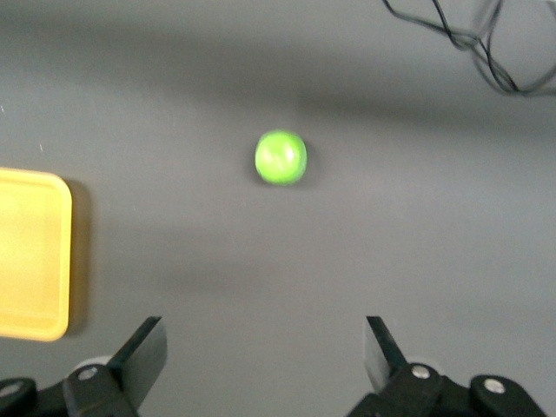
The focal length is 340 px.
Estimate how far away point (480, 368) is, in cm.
54.3
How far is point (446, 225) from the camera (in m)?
0.513
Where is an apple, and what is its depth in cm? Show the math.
Location: (281, 158)
Edges: (281, 129), (281, 185)
Size in the image = 185 − 129 = 56 px
Physical size ≈ 7.4 cm
Depth = focal length × physical size ÷ size in the image = 340 × 7.4 ÷ 56 = 44.9 cm
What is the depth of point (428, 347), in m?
0.540
